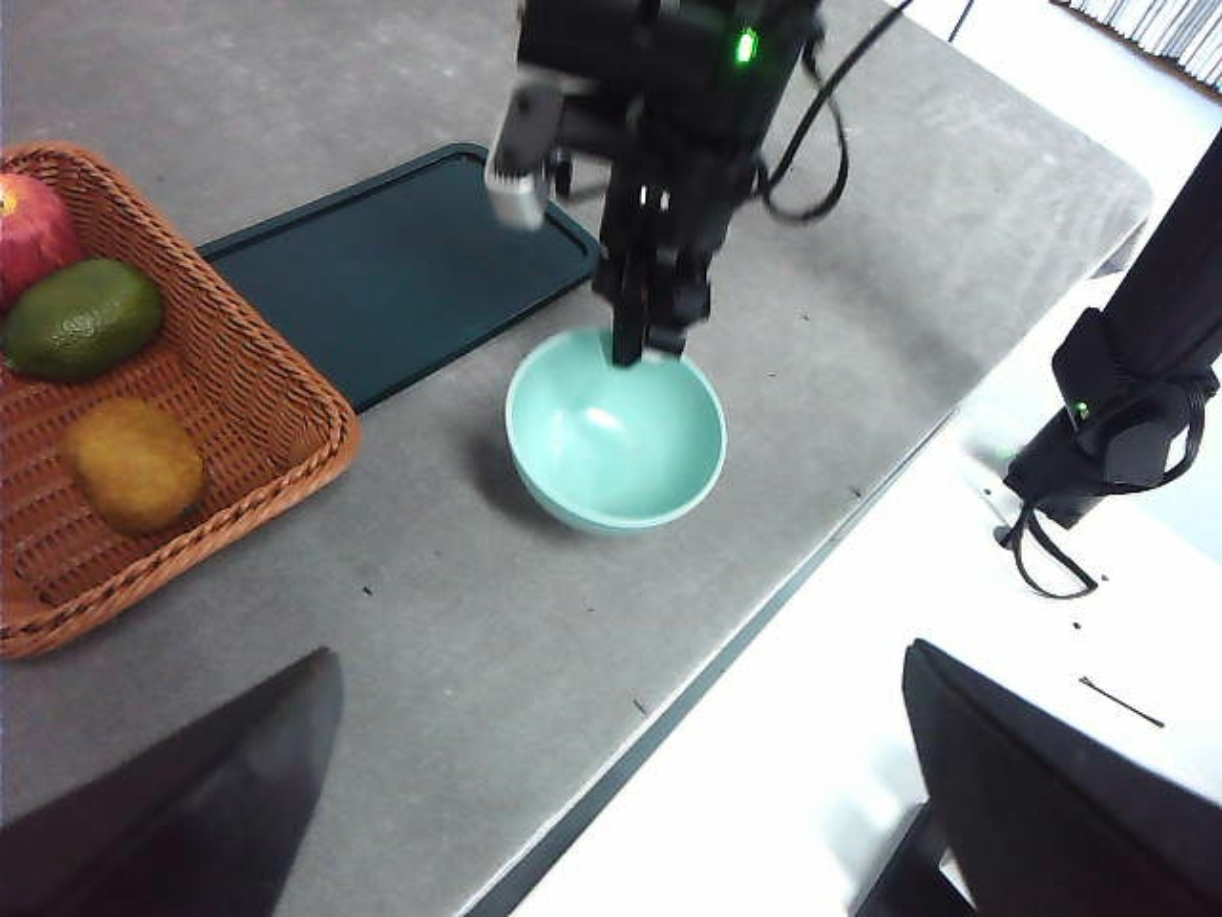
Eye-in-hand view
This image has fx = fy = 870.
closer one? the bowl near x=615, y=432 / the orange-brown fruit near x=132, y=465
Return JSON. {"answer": "orange-brown fruit"}
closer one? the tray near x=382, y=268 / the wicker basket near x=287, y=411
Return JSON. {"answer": "wicker basket"}
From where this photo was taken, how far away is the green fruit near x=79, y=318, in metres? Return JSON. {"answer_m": 0.46}
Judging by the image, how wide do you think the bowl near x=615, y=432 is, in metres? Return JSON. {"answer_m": 0.13}
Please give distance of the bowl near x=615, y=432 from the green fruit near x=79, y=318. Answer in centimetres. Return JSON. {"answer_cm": 30}
